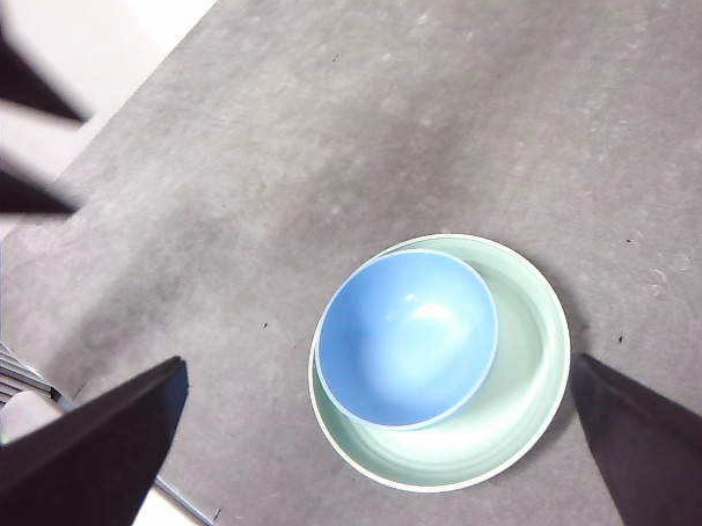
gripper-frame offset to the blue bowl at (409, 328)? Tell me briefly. Go 25 mm right, 146 mm down and 271 mm forward.
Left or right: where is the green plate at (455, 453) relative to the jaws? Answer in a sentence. Relative to the end effector, the green plate at (455, 453) falls on the right.
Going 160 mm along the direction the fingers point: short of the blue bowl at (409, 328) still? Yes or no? Yes
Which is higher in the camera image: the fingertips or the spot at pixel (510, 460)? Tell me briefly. In the camera image, the fingertips appear higher than the spot at pixel (510, 460).
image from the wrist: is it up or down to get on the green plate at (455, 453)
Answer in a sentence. In the camera picture, the jaws need to travel toward the green plate at (455, 453) by going down.
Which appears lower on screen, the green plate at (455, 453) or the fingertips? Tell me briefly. The green plate at (455, 453) is lower in the picture.
